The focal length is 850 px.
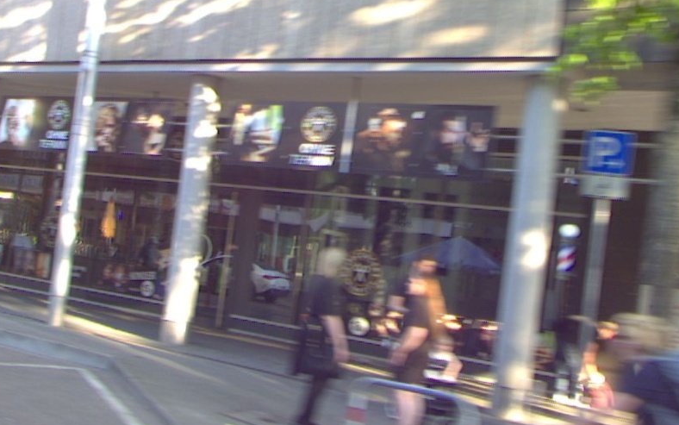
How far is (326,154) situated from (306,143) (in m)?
0.35

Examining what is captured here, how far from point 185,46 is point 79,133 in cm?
205

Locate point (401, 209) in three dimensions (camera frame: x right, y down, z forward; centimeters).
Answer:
(121, -5, 1656)

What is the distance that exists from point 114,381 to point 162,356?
169 centimetres

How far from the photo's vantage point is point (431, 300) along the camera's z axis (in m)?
7.83

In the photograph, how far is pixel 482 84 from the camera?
10.7 meters

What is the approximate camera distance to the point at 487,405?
34.4 ft

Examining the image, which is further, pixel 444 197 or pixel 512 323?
pixel 444 197

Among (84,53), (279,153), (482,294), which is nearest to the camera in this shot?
(279,153)

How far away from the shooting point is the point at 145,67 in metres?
12.8

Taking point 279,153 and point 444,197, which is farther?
point 444,197

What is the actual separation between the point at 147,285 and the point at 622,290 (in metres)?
9.17

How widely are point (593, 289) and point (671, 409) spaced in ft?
29.0

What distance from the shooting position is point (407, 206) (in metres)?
16.4

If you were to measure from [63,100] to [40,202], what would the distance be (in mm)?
6631

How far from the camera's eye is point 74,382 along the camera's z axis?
893 cm

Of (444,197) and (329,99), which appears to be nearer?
(329,99)

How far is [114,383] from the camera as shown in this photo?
9161 mm

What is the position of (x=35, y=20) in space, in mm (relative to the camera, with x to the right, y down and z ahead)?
(-4995, -3033, 14106)

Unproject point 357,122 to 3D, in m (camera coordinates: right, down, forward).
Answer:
(0.22, -1.12, 11.18)

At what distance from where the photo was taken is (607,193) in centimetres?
875

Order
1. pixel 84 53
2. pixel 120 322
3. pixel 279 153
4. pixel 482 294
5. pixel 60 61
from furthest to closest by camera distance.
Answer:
pixel 482 294, pixel 120 322, pixel 60 61, pixel 84 53, pixel 279 153

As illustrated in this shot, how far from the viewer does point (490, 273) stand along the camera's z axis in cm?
1718
